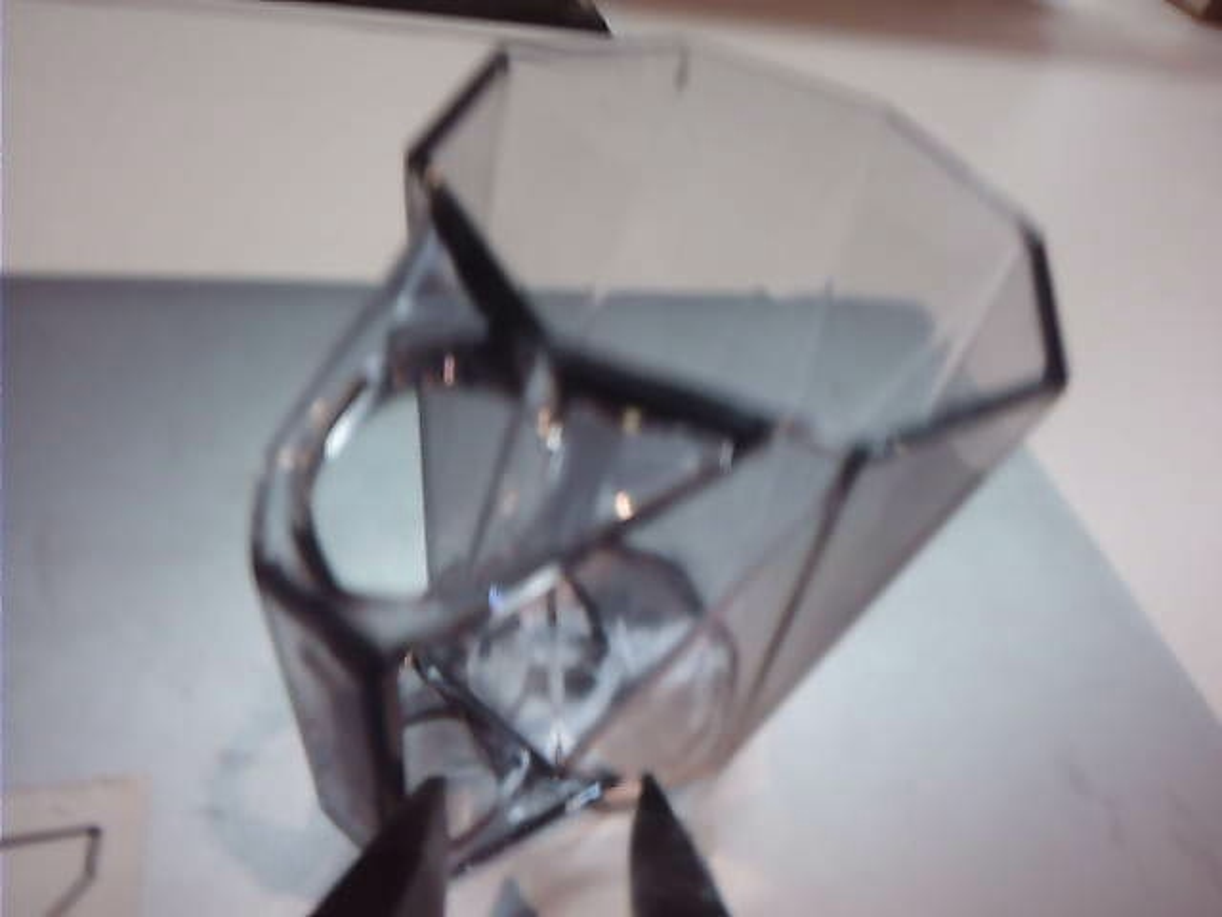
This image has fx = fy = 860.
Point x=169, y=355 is 0.0 cm above the table.
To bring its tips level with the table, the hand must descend 6.0 cm.
